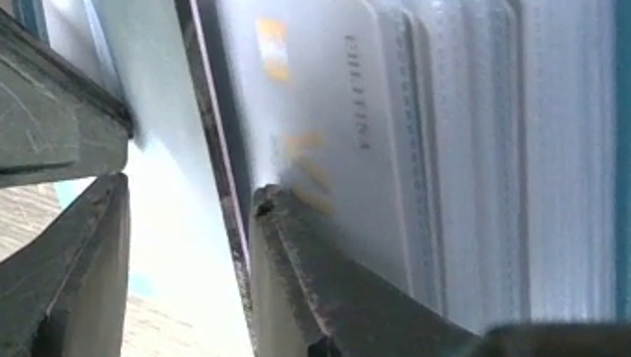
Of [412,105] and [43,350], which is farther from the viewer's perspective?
[412,105]

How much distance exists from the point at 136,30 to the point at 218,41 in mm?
29

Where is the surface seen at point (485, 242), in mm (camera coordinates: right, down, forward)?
(24, 9, 122)

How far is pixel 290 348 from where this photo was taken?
89 millimetres

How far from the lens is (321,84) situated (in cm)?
12.3

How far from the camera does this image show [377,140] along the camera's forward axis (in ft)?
0.39

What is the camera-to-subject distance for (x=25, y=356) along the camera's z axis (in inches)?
2.76

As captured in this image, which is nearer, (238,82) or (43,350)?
(43,350)

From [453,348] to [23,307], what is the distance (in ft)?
0.15

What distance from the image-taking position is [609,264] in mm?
140

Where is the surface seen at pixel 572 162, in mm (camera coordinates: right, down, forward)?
(37, -3, 125)

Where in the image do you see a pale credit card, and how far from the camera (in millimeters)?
(151, 77), 163 millimeters

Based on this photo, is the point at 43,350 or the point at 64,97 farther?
the point at 64,97

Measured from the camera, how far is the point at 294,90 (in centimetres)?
12.9

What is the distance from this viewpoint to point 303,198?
0.455 ft

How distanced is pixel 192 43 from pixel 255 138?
0.070ft

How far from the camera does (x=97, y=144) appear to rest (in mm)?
174

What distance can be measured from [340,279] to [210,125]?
61 millimetres
